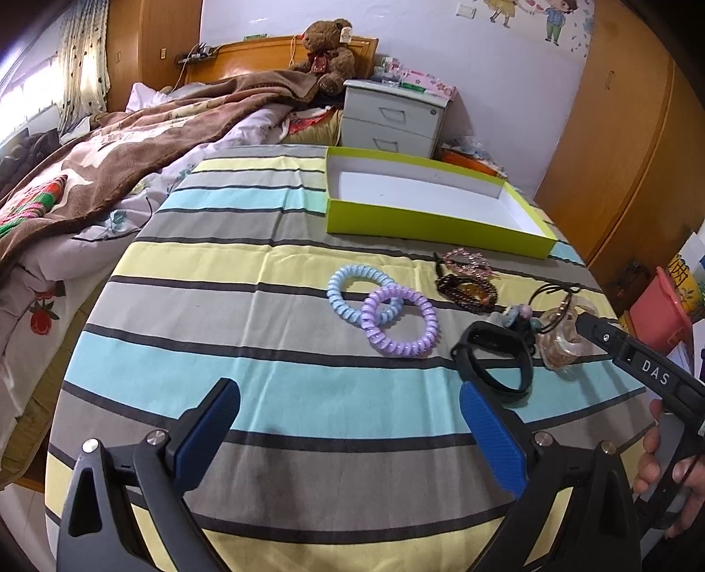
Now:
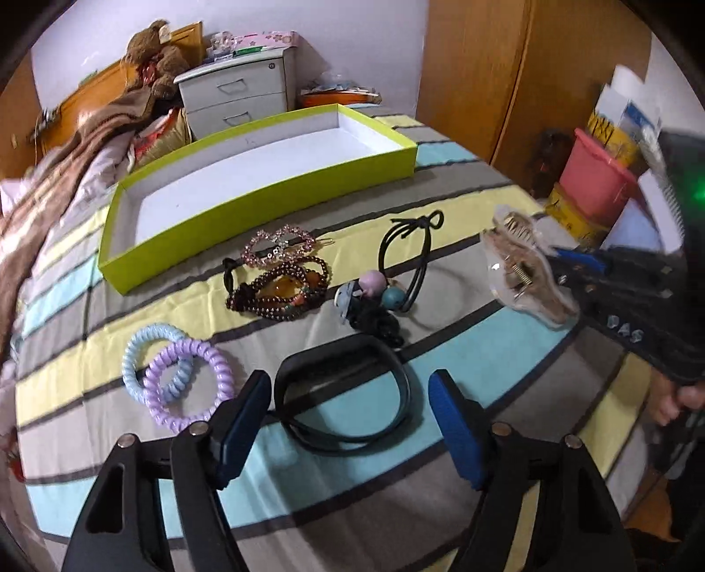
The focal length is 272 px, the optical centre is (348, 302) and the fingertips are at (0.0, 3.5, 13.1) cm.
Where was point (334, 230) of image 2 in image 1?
[500, 271]
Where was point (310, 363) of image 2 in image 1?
[493, 332]
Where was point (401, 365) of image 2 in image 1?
[532, 365]
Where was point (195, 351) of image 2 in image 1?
[414, 300]
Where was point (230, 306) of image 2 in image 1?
[439, 285]
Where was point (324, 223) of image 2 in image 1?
[493, 264]
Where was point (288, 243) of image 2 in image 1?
[476, 265]
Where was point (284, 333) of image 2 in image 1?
[468, 318]
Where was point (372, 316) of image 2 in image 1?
[526, 328]
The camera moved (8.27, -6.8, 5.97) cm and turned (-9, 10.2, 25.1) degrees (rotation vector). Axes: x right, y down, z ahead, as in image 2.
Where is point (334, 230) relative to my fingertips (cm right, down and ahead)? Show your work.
In image 1: (500, 271)
Lens distortion: too large to triangulate
Depth: about 18.8 cm
Right of the camera: about -1.0 cm
Down from the camera: about -5.2 cm
Offset = (right, down, depth) - fingertips = (-1.0, -5.2, 18.8) - (0.0, 3.5, 13.1) = (-1.0, -8.7, 5.7) cm
Between the fingers? no
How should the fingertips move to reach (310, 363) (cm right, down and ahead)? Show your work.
In image 1: (493, 332)
Lens distortion: too large to triangulate
Depth: about 12.7 cm
Right of the camera = (x - centre x) * depth / focal length = (310 - 348) * 12.7 / 272 = -1.8 cm
Down from the camera = (y - centre y) * depth / focal length = (363 - 302) * 12.7 / 272 = 2.8 cm
Offset = (right, down, depth) - fingertips = (-1.8, 2.8, 12.7) - (0.0, 3.5, 13.1) = (-1.8, -0.7, -0.4) cm
Between the fingers? yes
